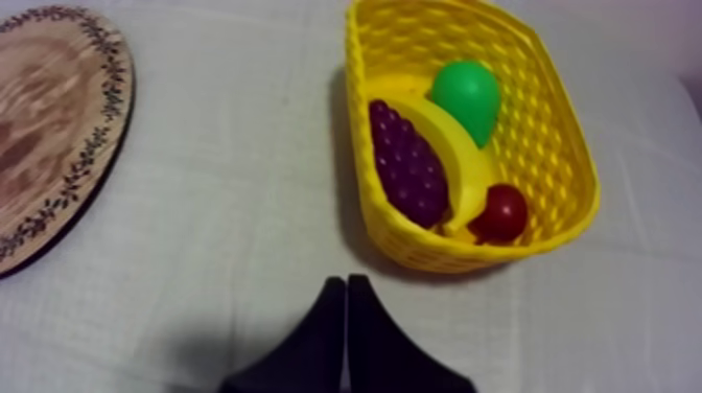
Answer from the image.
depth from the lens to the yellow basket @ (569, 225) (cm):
25.3
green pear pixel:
(467, 93)
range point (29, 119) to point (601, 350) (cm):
56.8
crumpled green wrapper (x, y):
Not in frame
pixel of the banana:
(461, 141)
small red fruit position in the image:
(502, 212)
